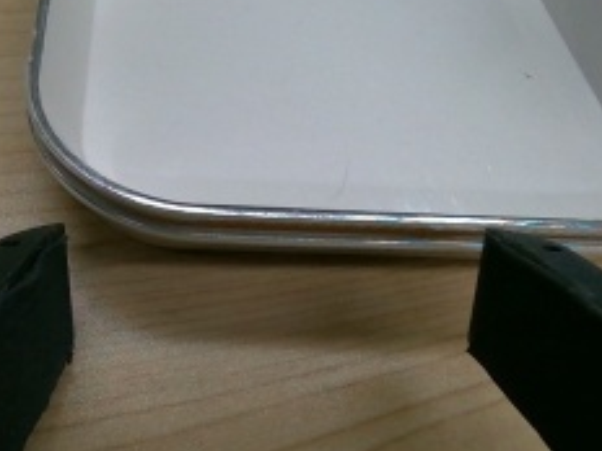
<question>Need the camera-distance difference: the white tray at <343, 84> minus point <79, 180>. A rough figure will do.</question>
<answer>The white tray at <343, 84> sits 2 in further back.</answer>
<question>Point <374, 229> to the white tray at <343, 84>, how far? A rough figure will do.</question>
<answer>Best guess: 2 in.</answer>
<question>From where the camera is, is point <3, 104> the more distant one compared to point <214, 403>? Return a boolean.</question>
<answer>True</answer>
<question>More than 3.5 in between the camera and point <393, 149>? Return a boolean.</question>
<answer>True</answer>
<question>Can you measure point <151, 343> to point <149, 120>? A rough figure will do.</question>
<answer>Around 2 in, point to point.</answer>
